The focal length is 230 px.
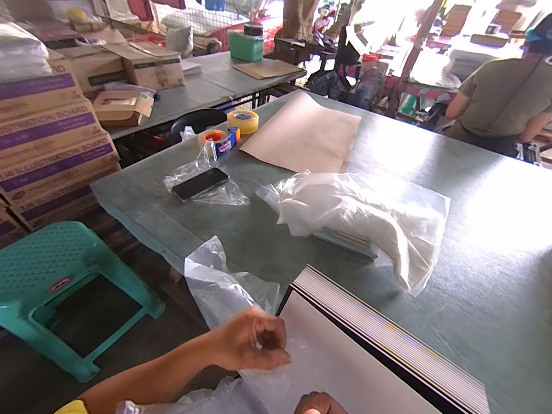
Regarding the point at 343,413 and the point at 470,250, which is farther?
the point at 470,250

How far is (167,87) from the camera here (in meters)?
1.660

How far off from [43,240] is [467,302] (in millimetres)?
1438

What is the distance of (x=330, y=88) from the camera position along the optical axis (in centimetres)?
219.3

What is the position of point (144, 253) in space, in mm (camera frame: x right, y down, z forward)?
(-895, 315, 1587)

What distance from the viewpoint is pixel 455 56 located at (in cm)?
193.5

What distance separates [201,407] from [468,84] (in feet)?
6.065

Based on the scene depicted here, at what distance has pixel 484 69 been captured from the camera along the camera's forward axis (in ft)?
4.107

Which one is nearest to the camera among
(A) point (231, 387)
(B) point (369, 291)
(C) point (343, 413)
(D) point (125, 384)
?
(C) point (343, 413)

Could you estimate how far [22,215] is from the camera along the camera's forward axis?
1024 millimetres

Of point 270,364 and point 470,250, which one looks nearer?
point 270,364

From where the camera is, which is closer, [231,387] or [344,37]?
[231,387]

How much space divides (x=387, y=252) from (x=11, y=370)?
6.406 feet

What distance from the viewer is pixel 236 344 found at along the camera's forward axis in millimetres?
287

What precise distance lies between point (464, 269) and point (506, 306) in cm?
10.3

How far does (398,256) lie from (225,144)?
2.221 feet

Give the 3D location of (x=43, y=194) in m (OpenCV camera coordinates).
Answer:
(-1.025, -0.055, 1.027)

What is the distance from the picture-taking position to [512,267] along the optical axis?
0.615 metres

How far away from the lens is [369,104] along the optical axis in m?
1.624

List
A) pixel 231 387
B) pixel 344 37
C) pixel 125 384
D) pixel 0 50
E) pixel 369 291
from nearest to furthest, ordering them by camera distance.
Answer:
pixel 125 384 → pixel 231 387 → pixel 369 291 → pixel 0 50 → pixel 344 37

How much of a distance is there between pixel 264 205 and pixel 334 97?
1934 millimetres

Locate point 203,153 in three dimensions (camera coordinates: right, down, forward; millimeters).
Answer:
(-243, -182, 787)

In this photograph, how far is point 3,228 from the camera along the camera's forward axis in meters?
1.007
